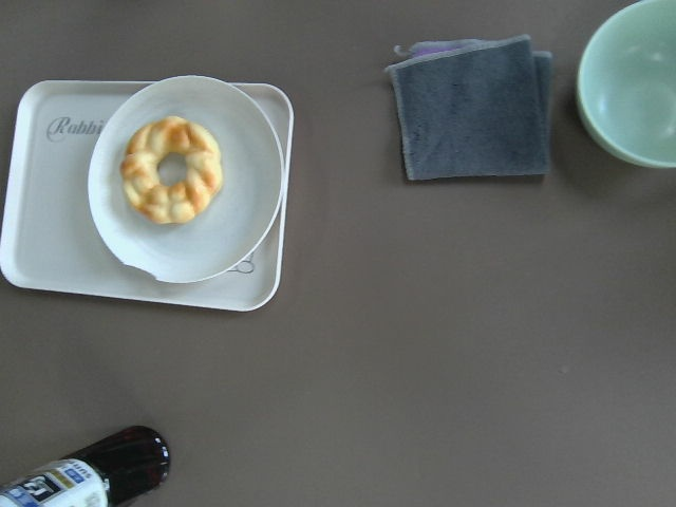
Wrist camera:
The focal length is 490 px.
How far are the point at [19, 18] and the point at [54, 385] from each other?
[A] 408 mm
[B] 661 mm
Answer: [A] 408 mm
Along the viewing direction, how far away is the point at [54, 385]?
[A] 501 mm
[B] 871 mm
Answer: [A] 501 mm
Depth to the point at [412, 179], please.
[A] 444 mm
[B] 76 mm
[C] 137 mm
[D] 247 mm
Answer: [A] 444 mm
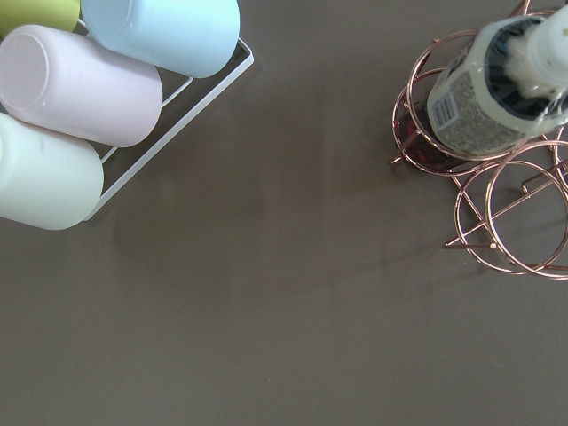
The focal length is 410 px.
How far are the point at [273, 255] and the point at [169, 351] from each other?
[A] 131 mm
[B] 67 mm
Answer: [A] 131 mm
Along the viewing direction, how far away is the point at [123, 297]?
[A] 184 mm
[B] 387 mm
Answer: [B] 387 mm
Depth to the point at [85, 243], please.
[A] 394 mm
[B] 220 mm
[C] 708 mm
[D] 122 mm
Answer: [A] 394 mm
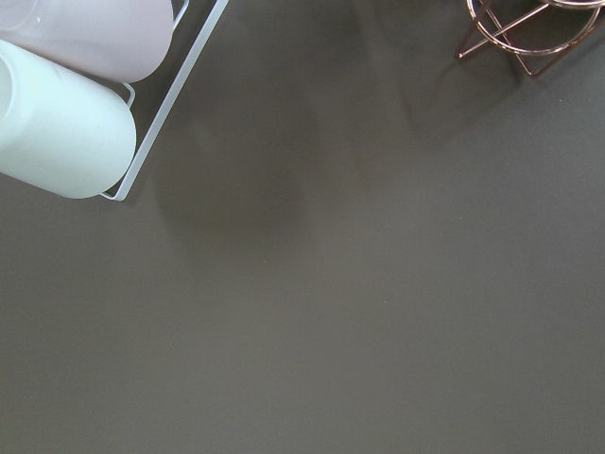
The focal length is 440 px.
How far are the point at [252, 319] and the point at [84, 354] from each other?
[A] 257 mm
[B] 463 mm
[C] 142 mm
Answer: [C] 142 mm
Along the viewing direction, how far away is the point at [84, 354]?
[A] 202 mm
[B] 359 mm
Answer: [B] 359 mm
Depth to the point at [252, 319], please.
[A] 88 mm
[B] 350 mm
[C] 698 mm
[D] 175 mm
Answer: [B] 350 mm
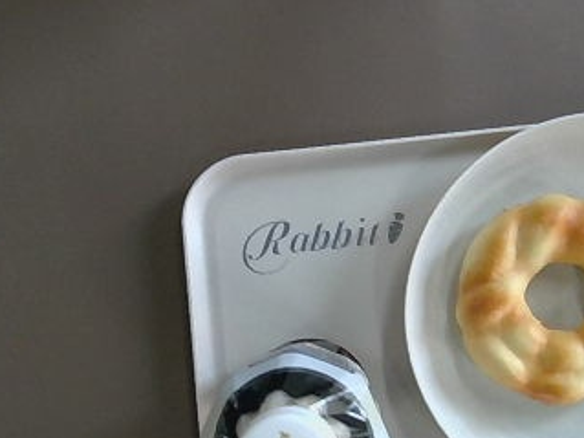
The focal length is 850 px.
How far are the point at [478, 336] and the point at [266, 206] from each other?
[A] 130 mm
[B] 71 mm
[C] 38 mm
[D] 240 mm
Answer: [A] 130 mm
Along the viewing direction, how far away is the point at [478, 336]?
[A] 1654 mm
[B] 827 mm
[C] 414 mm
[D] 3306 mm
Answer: [C] 414 mm
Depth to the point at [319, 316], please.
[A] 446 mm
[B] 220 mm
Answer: [A] 446 mm
